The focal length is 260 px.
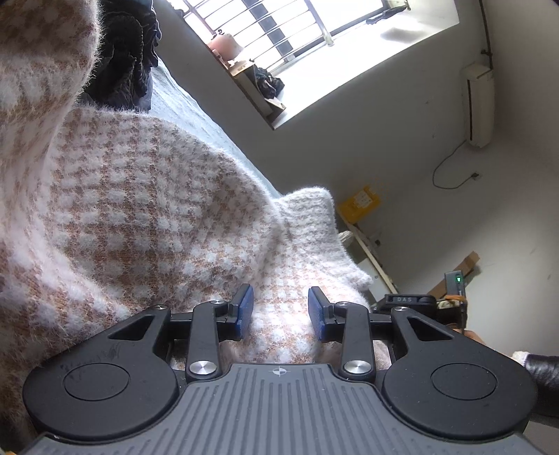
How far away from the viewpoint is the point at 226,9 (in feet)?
4.354

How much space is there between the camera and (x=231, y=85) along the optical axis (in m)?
1.137

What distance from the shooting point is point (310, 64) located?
165.6 centimetres

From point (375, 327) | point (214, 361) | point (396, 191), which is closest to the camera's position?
point (214, 361)

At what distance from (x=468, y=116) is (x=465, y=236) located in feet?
3.476

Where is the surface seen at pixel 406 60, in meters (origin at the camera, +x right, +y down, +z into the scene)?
(0.790, -1.076, 1.277)

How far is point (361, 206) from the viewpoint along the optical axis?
172.0 centimetres

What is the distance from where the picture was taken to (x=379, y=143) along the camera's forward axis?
167.1 centimetres

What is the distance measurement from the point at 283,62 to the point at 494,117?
206.9cm

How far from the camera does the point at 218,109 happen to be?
3.912ft

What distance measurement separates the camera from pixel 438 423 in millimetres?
38

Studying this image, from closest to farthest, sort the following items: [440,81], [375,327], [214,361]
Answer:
[214,361]
[375,327]
[440,81]

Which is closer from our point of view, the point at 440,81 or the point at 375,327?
the point at 375,327

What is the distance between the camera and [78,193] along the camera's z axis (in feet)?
0.328

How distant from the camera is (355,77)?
1301mm

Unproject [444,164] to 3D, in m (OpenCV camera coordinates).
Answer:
(1.496, -0.594, 2.026)

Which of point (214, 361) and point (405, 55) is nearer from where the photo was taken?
point (214, 361)

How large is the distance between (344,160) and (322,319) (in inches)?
66.52

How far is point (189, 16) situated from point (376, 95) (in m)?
1.371

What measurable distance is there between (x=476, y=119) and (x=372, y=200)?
4.279 ft

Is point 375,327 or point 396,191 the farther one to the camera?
point 396,191

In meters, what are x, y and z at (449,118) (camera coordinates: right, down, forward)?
(1.400, -0.931, 1.728)

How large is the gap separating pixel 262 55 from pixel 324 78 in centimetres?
59.4
